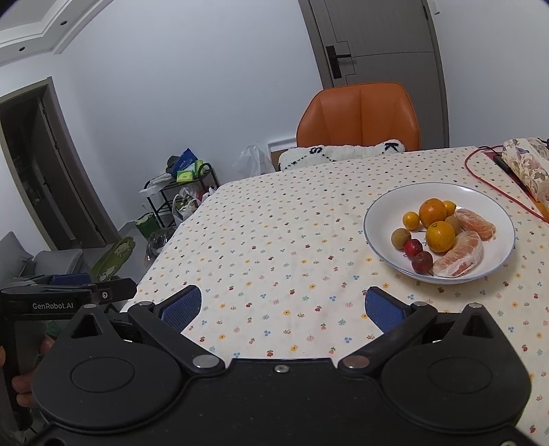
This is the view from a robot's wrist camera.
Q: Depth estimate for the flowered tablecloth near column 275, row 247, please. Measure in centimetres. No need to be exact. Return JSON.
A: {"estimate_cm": 40}
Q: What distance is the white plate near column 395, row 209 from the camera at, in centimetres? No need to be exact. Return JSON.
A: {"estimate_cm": 35}
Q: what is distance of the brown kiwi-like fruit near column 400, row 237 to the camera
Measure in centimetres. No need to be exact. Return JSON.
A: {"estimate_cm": 29}
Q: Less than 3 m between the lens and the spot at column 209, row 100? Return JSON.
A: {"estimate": true}
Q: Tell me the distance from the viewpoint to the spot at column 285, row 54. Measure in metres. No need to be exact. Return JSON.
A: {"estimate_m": 1.46}
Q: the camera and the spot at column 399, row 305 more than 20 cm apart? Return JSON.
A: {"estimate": false}
